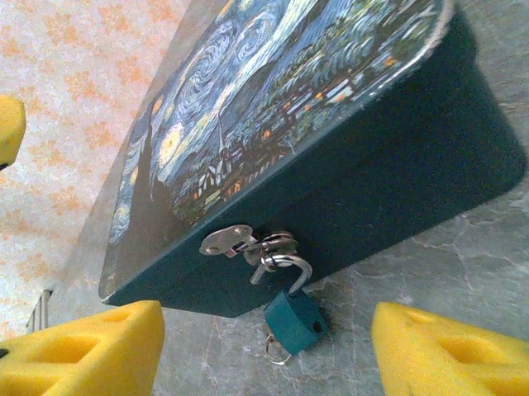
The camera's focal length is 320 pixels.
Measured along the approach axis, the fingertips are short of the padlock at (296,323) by 2.7 cm.
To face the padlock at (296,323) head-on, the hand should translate 1.1 cm to the right and 3.2 cm down.
